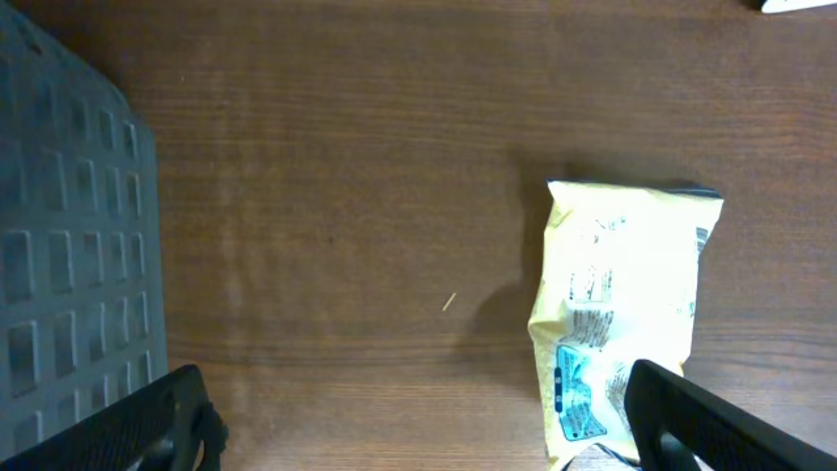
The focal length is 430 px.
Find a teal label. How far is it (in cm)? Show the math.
Pixel: (582, 427)
Edge pixels: (563, 347), (585, 439)
Span in pixels = √((585 − 563)² + (439 − 347)²) = 95 px
Real span ≈ 5.8 cm
Depth = focal length × real span / span in pixels = 430 × 5.8 / 95 = 26.3 cm
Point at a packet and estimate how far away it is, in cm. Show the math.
Pixel: (625, 234)
Edge pixels: (598, 442), (636, 189)
Span in pixels = √((636 − 598)² + (442 − 189)²) = 256 px
Real span ≈ 16.8 cm
Depth = focal length × real span / span in pixels = 430 × 16.8 / 256 = 28.2 cm
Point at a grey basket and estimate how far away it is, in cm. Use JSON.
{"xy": [83, 329], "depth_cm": 21.6}
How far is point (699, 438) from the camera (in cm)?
7.1
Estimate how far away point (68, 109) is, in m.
0.21
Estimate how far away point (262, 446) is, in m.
0.31
